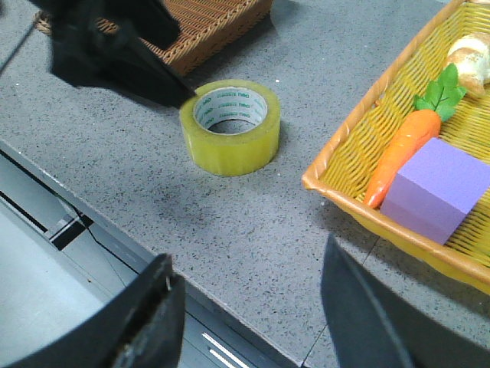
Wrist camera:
[request] how far and which way, in camera directions (left/right, up/down, forward/back), is the purple block at x=438, y=187 from the croissant at x=468, y=53? Answer in mm. Positive means right and up and forward.
[reply] -105, -150, -135
[request] Which way, left or right, should the tape be dragged across the image to reach the croissant?
[reply] right
[request] Toward the croissant, does the tape need to move up or down in the image?
[reply] up
